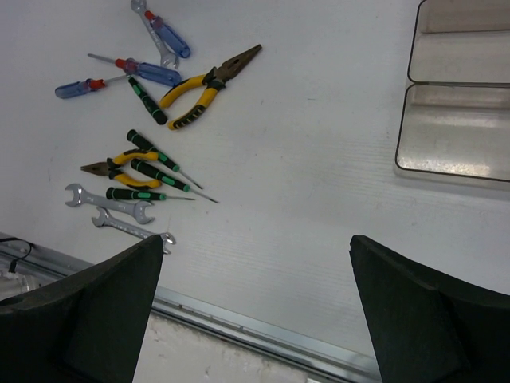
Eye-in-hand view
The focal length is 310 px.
Can you say whether the blue-handled screwdriver at (169, 77) must move left to come in line with the gripper, which is not moving?
1) Yes
2) No
Answer: 2) No
Are the parallel jaws to the left of the pliers at (215, 80)?
1) No
2) Yes
Answer: 1) No
Which sideways move, left or right, lines the gripper up with the silver wrench at (167, 55)?
1) left
2) right
Answer: 1) left
